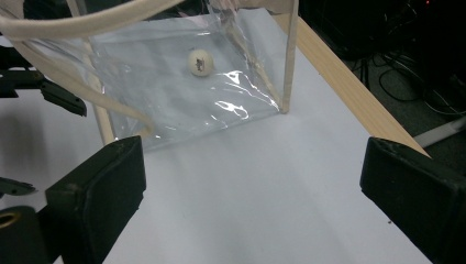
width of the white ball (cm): 3.6
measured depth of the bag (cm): 37.5
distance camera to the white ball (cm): 34.0
